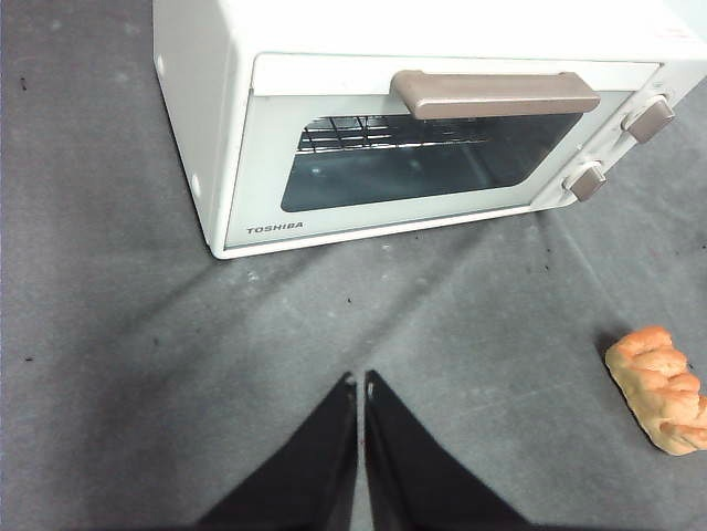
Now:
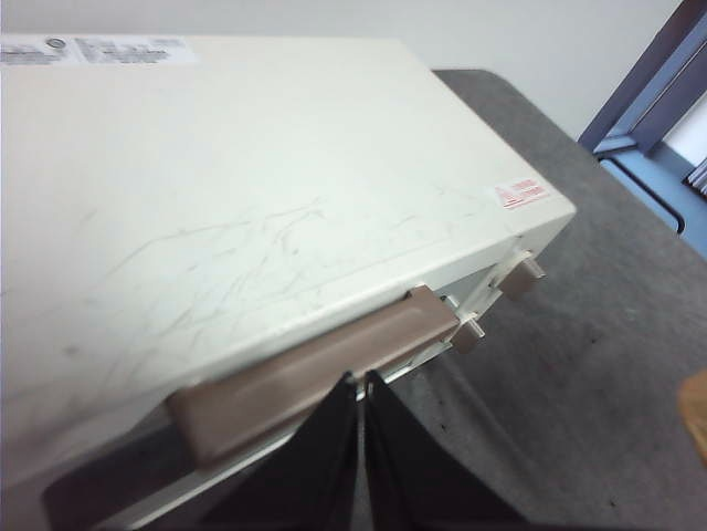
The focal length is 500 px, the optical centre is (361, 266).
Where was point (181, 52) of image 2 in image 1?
out of view
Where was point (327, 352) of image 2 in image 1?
[499, 82]
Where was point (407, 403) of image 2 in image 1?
[518, 242]
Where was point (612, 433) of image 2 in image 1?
[704, 318]
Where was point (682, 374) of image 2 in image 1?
out of view
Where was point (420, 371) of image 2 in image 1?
[533, 224]
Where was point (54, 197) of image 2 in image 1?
out of view
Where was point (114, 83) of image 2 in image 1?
out of view
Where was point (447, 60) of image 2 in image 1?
out of view
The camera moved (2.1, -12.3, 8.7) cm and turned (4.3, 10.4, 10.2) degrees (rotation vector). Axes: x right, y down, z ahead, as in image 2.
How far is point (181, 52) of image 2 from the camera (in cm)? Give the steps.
In image 1: out of view, so can't triangulate
Estimated depth ≈ 29.4 cm
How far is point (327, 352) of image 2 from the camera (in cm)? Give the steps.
In image 1: (499, 82)
Lens distortion: small
With the camera's turn undone = (499, 82) rotated by (-4.3, -10.4, -10.2) degrees = (374, 115)
Shift in y = 115 − 352 = -237 px
Pixels from centre = 115 − 266 = -151 px
Depth = (focal length × move down − pixels from centre × move ahead) / shift = (500 × (-12.3) − (-151) × 8.7) / (-237) = (-6150 − (-1313.7)) / (-237) = -4836.3 / (-237) = 20.4 cm
